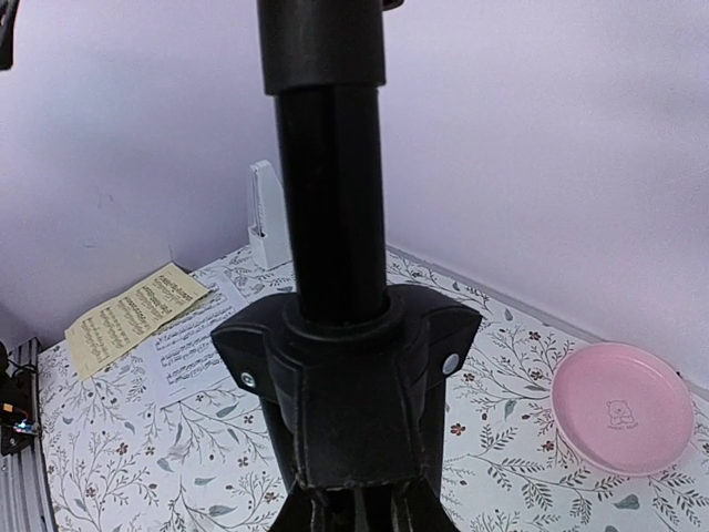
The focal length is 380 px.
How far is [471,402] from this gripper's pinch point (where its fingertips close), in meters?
0.372

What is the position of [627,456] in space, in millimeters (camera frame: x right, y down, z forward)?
(300, 212, 304)

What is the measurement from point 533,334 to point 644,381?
17.9 cm

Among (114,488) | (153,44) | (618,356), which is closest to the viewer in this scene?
(114,488)

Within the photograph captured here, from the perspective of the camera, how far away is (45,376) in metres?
0.507

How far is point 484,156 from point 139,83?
65.7 centimetres

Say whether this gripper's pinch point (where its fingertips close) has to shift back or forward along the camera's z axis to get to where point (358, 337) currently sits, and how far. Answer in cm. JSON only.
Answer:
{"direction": "back", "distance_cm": 1.9}

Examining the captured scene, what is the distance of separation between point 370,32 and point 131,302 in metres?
0.788

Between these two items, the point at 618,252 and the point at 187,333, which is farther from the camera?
the point at 187,333

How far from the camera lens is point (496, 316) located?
54.2cm

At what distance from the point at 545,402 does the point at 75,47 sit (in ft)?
3.113

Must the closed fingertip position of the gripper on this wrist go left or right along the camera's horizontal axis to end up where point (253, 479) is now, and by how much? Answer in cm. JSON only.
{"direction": "left", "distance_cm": 11.5}

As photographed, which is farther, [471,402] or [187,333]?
[187,333]

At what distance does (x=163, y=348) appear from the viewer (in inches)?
22.00

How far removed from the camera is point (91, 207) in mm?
627

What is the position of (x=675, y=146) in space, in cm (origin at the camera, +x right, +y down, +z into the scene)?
(36.3, -13.3, 30.8)

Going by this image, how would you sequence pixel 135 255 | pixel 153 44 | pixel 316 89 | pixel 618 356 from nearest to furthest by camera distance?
pixel 316 89
pixel 618 356
pixel 153 44
pixel 135 255

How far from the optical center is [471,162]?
0.547 m

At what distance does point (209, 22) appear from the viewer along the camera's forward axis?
0.648 meters

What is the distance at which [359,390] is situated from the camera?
6.6cm

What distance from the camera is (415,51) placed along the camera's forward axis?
0.525 metres

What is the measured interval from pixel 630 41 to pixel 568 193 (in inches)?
8.56

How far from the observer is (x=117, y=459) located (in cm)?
37.7

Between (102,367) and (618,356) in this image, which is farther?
(102,367)

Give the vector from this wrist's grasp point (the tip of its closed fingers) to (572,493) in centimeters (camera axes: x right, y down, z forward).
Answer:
(22.0, 18.3, 20.1)

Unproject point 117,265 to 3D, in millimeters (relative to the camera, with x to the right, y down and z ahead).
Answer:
(-513, 3, 704)

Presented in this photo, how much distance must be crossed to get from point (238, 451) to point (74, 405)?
311 millimetres
